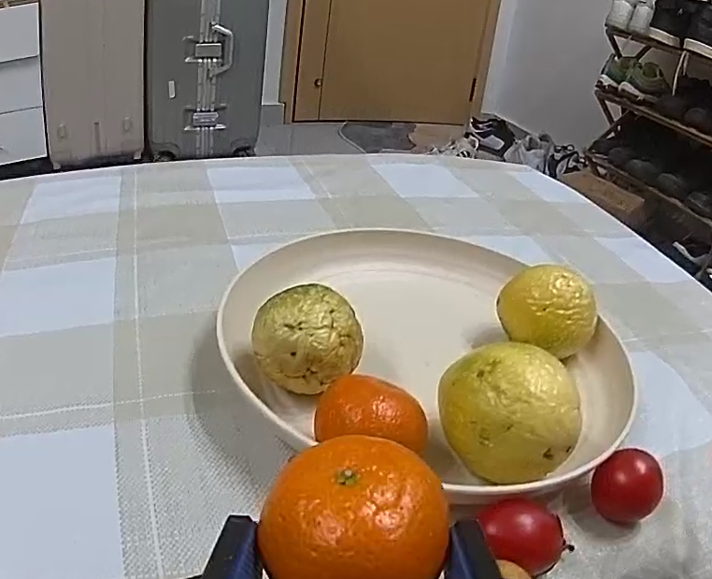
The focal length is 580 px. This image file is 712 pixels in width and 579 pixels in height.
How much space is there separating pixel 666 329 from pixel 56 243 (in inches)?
19.01

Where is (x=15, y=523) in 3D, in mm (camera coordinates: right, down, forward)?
(-147, 94, 199)

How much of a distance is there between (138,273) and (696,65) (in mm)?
2008

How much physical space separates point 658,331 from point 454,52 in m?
2.668

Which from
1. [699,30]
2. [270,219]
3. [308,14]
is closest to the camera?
[270,219]

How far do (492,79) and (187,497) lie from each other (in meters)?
3.059

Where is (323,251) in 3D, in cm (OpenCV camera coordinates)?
(-2.1, -2.6, 38.5)

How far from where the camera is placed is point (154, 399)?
27.7 centimetres

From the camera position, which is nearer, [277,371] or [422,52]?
[277,371]

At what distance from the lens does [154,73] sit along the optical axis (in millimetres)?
1717

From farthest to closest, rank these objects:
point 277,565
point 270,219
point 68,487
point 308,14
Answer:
point 308,14
point 270,219
point 68,487
point 277,565

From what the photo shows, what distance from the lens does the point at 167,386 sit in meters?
0.286

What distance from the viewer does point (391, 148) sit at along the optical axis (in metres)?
2.543

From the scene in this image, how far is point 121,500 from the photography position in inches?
8.65

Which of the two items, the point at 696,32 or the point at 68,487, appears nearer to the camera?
the point at 68,487

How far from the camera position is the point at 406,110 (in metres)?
2.817

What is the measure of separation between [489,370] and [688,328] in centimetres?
28.5

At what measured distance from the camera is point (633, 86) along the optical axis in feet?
5.840

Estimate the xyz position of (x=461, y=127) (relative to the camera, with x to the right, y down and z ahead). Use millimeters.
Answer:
(556, -881, 2980)

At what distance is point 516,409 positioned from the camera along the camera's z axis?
22.0 cm

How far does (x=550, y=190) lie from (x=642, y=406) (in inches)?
15.03

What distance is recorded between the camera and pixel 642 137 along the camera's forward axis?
1.910 metres

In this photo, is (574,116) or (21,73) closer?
(21,73)
